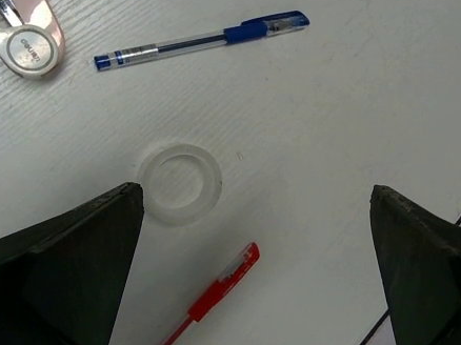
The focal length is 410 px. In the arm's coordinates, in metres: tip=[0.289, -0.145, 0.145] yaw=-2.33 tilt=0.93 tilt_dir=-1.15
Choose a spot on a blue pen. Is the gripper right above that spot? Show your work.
Blue pen: pixel (287, 22)
Where the gripper would land: (168, 164)
Offset right in the image ~ 0.083 m
Offset up in the image ~ 0.099 m
Image right, in the arm's axes = (cos(yaw), sin(yaw)) = (cos(-2.33), sin(-2.33)) = (-0.688, -0.725)
Image up, in the arm's axes = (-sin(yaw), cos(yaw)) = (0.725, -0.688)
Move = offset right * image right + offset up * image up = 0.083 * (-0.688, -0.725) + 0.099 * (0.725, -0.688) = (0.015, -0.128) m
Target = tip + move = (0.289, -0.145) + (0.015, -0.128) = (0.304, -0.273) m
Length of the move = sqrt(0.015**2 + (-0.128)**2) = 0.129 m
Lined up (within 0.02 m)? 0.129 >= 0.02, so no
